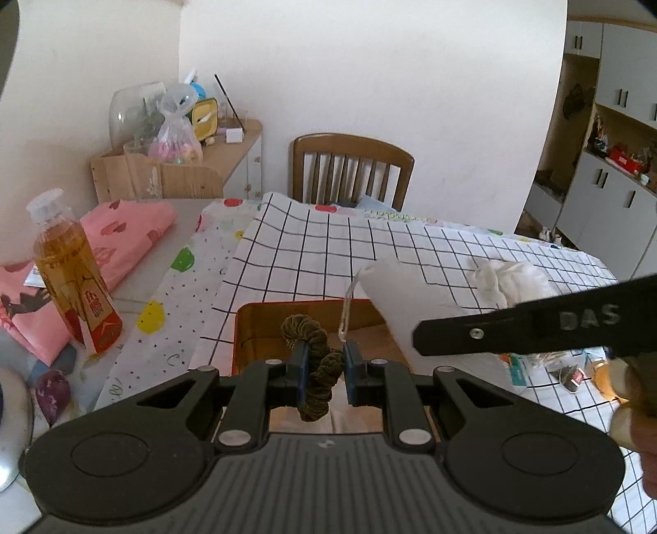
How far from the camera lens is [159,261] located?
423mm

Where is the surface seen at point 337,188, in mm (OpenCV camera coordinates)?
(48, -341, 1201)

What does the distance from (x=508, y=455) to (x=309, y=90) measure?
3.945ft

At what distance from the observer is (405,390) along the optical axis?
3.24 inches

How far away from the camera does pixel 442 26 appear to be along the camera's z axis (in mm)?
824

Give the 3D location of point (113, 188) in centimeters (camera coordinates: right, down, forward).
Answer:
(-48.4, -19.5, 56.4)

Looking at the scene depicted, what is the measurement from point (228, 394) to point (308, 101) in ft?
3.834

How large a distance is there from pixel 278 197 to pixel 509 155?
3.851 ft

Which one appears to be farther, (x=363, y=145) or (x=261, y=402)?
(x=363, y=145)

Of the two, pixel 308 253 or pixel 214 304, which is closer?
pixel 214 304

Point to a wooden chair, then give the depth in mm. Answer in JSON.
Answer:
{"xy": [352, 166], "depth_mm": 1152}

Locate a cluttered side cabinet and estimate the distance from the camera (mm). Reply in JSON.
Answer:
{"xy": [242, 152], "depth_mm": 814}

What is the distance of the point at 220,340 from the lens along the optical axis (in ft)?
1.062

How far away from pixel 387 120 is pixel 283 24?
0.550 metres

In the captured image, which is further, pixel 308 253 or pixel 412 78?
pixel 412 78

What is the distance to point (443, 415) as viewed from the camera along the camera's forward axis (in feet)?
0.254

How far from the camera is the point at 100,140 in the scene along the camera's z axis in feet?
1.820

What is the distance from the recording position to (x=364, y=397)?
97mm

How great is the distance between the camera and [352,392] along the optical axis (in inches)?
3.86
